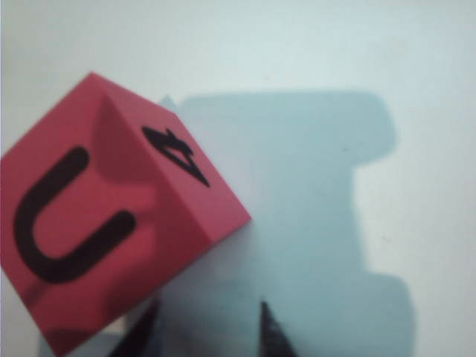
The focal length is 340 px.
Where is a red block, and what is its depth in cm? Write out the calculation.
Location: (114, 200)
Endpoints: (35, 125), (155, 288)
Apparent size = √((155 − 35)² + (288 − 125)²) = 202 px
Actual size ≈ 5.1 cm
Depth = focal length × actual size ÷ apparent size = 340 × 5.1 ÷ 202 = 8.6 cm
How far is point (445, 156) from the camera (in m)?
0.12
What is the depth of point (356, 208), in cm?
12.2
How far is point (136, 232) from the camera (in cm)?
7.9
